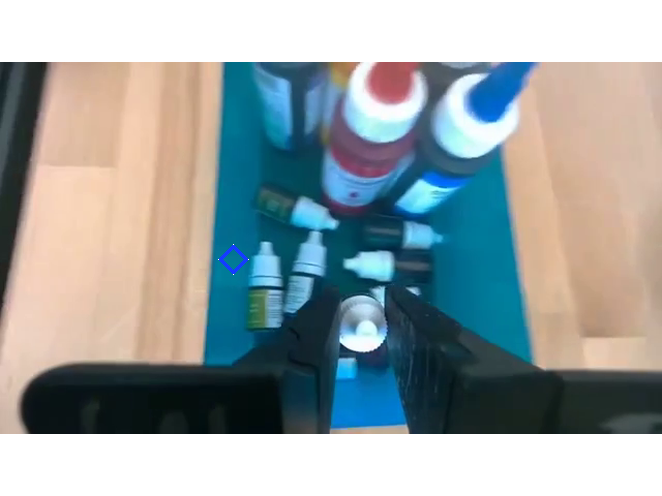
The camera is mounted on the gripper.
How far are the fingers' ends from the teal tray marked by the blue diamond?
I'd put it at 10.5 cm.
